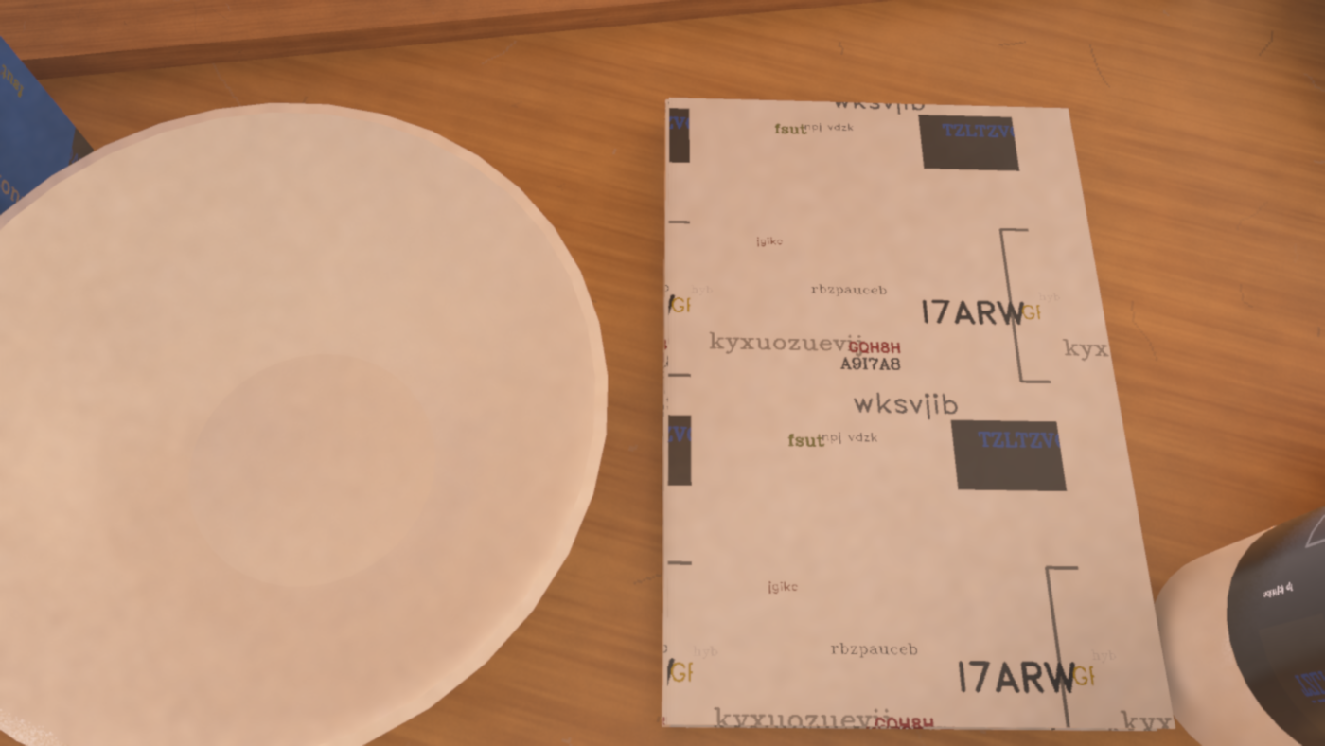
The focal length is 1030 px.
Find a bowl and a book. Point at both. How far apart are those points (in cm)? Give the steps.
Bowl: at (280, 430), depth: about 29.3 cm
Book: at (892, 428), depth: about 29.3 cm
Gap across the image: about 17.4 cm
Depth gap = 29.3 - 29.3 = 0.0 cm
Straight-line distance = sqrt(gap across the image^2 + depth gap^2) = sqrt(17.4^2 + 0.0^2) = 17.4 cm
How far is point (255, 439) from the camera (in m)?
0.292
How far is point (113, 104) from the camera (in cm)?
33.8
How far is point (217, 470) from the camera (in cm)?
28.8
